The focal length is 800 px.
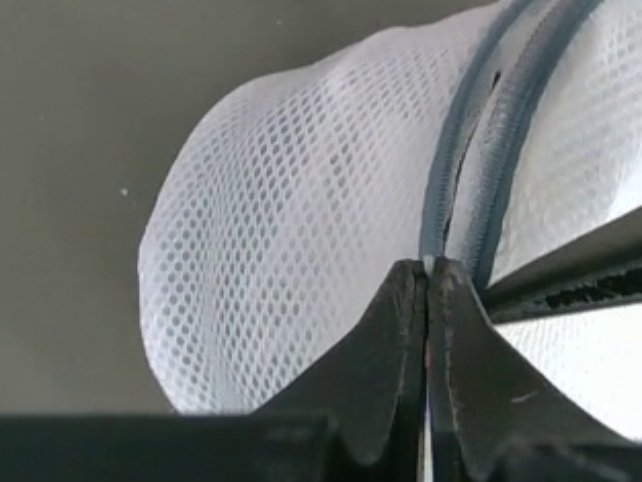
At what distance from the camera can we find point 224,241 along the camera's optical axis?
0.220 metres

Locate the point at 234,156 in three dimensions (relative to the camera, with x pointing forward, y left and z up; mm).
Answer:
(228, 24, 24)

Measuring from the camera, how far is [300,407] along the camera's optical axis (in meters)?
0.084

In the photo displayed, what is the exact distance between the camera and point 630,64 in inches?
6.97

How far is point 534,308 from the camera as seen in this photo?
132mm

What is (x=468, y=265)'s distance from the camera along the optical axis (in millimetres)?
157

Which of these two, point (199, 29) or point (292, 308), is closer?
point (292, 308)

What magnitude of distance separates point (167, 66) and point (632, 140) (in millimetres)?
233

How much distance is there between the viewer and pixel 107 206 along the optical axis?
34.7 cm

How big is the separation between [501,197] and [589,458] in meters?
0.129

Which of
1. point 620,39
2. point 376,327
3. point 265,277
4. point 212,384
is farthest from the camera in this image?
point 212,384

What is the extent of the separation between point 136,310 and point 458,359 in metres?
0.266

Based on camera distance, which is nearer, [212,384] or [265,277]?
[265,277]

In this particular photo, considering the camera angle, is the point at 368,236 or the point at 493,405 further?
the point at 368,236

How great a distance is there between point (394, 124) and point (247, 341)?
67mm

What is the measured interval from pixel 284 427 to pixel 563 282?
9.5cm

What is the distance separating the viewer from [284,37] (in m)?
0.361

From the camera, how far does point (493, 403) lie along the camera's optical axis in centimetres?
8.3

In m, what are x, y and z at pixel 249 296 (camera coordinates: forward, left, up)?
(0.210, 0.018, -0.014)

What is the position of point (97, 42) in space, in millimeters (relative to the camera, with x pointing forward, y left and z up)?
(350, 95, 85)

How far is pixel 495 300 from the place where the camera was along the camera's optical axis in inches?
5.48

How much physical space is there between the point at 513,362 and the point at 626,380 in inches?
3.80

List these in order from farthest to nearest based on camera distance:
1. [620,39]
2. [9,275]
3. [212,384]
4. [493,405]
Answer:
[9,275] → [212,384] → [620,39] → [493,405]
